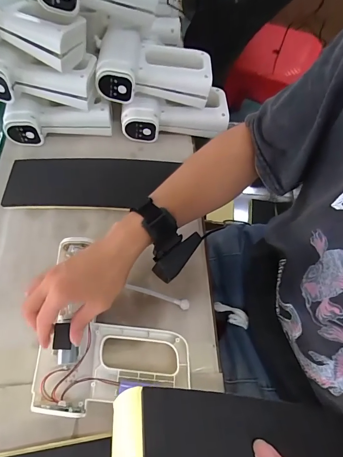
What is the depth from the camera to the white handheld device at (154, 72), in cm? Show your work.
Edge pixels: (97, 61), (211, 84)
Actual size across the view ≈ 19.2 cm
Size in the image = √((211 − 97)² + (84 − 61)²) = 116 px
Focal length ≈ 320 px
Depth = focal length × actual size / size in the image = 320 × 19.2 / 116 = 53.0 cm
